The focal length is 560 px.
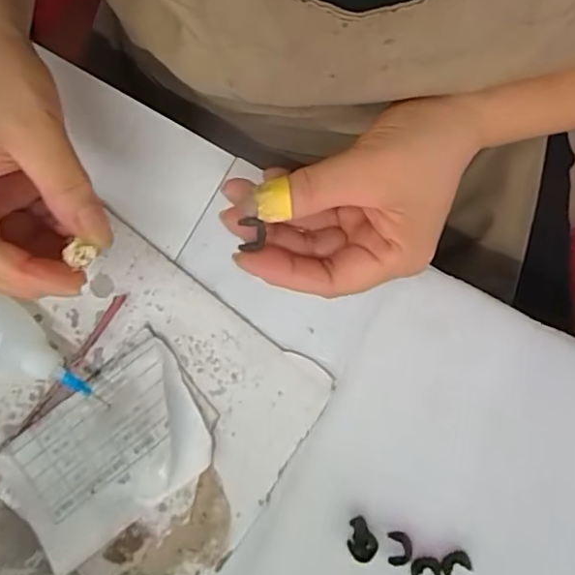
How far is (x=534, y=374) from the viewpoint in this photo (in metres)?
0.321

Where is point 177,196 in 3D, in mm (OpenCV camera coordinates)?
(-64, -55, 325)

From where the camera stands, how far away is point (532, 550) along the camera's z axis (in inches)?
12.86

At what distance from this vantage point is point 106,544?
337 mm

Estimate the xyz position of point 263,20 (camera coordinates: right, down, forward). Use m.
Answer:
(-0.009, -0.096, 0.186)

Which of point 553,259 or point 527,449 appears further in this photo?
point 553,259

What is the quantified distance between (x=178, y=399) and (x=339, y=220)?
0.135m

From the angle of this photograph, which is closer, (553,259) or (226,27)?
(226,27)

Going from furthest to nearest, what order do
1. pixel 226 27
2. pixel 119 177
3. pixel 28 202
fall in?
pixel 119 177, pixel 28 202, pixel 226 27

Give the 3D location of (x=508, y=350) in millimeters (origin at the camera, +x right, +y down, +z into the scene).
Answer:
(123, 31, 321)

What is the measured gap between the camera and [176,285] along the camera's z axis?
329 mm

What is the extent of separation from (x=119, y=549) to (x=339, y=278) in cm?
19.8

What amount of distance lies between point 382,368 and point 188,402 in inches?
4.29

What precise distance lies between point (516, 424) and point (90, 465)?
23.2cm

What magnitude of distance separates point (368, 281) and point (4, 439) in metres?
0.227

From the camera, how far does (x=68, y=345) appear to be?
1.101ft

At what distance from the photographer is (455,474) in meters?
0.330

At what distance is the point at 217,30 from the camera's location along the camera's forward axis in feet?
0.670

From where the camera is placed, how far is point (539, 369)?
1.051 feet

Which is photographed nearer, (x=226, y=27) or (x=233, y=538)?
(x=226, y=27)

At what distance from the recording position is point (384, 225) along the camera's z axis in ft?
0.805

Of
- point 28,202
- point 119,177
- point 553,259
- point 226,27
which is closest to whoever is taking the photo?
point 226,27
